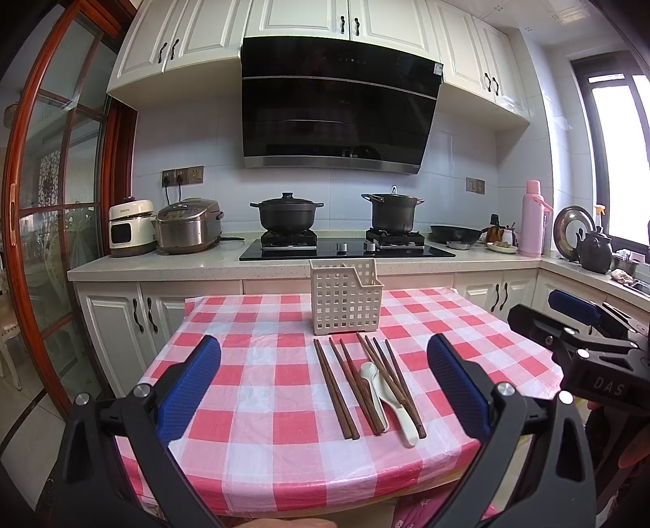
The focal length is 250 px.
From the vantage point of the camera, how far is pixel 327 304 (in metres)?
0.50

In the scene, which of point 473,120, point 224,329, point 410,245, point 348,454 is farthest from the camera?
point 473,120

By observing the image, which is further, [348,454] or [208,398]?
[208,398]

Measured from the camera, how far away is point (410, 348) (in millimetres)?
457

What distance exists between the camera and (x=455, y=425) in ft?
0.83

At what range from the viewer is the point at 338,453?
232 millimetres

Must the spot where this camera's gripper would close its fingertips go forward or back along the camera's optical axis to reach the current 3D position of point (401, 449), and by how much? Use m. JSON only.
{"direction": "forward", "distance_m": 0.101}

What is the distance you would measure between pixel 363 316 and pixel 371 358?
106 millimetres

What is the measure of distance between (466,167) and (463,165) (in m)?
0.03

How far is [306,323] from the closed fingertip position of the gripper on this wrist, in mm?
455

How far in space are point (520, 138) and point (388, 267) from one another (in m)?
1.40

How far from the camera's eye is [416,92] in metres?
0.90

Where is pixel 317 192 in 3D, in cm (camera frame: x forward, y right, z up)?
(126.6, -3.2, 38.8)

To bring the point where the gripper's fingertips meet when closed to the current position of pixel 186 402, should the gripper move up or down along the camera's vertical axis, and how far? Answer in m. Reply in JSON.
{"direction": "down", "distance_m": 0.018}

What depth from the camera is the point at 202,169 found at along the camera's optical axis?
113.9 cm

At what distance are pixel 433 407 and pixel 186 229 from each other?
0.95 metres

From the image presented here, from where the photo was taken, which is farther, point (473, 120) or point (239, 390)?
point (473, 120)

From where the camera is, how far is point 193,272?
2.257 ft

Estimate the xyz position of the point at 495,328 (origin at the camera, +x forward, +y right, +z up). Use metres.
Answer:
(0.499, 0.420, -0.149)

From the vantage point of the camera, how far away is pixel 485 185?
1391 mm

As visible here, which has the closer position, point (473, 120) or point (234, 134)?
point (234, 134)

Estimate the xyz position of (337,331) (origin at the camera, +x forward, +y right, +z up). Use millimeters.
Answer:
(517, 28, -135)

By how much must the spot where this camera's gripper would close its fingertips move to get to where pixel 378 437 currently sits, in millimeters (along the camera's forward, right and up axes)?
(123, 67, -175)

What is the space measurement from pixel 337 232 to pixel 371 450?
3.755ft

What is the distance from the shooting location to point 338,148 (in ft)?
3.59

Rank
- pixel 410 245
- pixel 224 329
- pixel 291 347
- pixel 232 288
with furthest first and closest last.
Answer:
1. pixel 410 245
2. pixel 232 288
3. pixel 224 329
4. pixel 291 347

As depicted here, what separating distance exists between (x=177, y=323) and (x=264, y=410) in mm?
604
